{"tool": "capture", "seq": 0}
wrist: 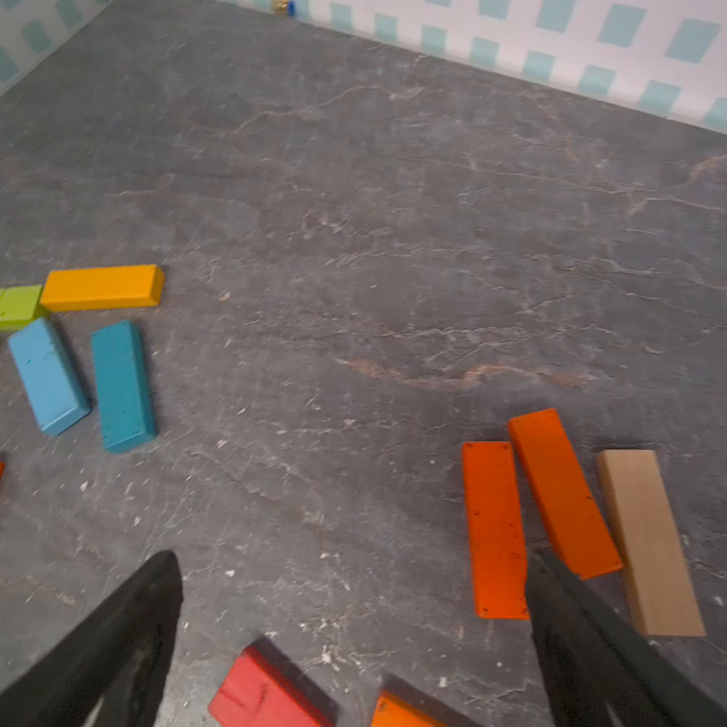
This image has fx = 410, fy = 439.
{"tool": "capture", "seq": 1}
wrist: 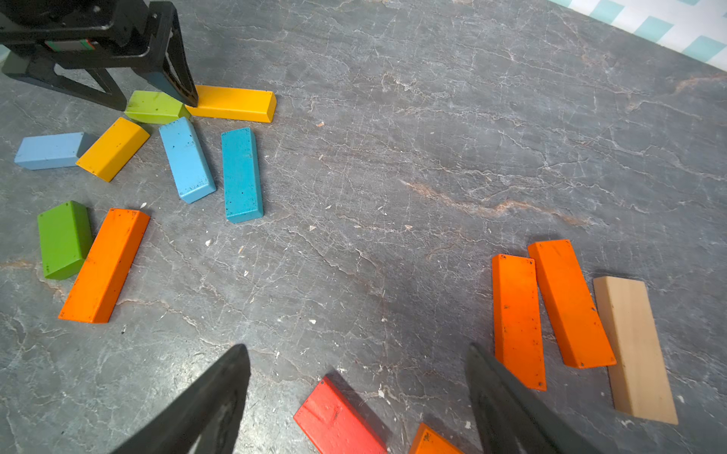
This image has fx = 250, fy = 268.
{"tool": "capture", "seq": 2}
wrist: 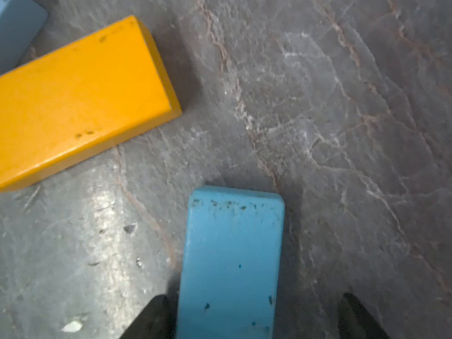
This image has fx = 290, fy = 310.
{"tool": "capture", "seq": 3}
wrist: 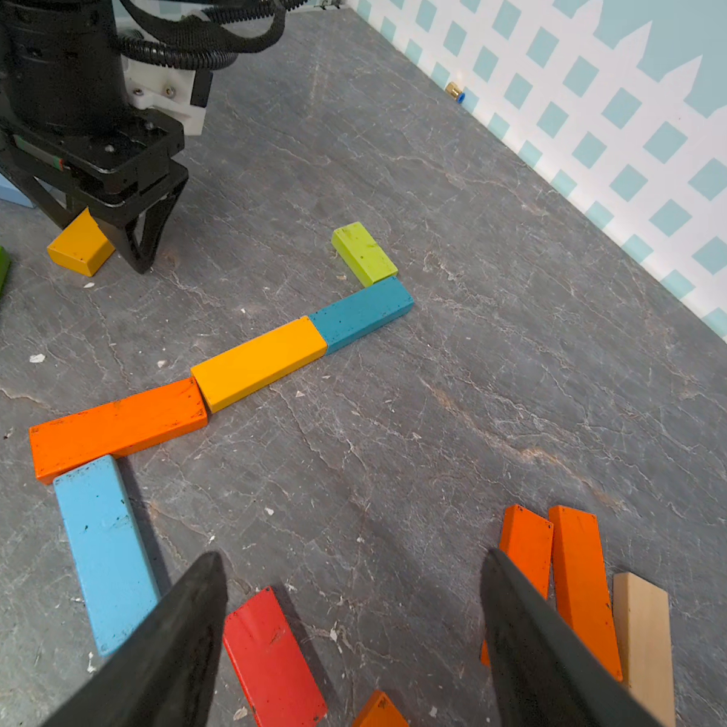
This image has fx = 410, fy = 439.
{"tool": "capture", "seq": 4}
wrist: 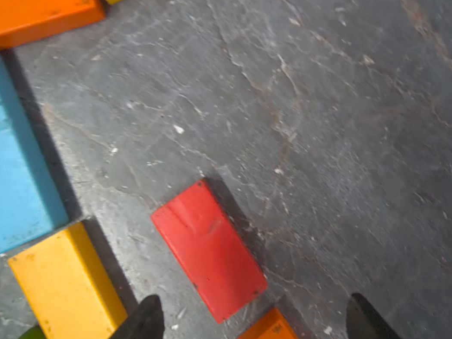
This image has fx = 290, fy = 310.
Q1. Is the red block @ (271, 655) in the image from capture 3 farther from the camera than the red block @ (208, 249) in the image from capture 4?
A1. yep

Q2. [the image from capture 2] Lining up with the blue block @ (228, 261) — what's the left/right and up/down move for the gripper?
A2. 0.8 cm to the left and 2.2 cm up

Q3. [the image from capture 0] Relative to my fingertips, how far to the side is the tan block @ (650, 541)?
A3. 16.6 cm to the right

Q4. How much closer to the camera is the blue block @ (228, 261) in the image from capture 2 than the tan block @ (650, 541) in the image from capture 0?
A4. 14.3 cm

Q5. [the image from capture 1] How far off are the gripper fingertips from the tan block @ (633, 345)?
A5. approx. 22.7 cm

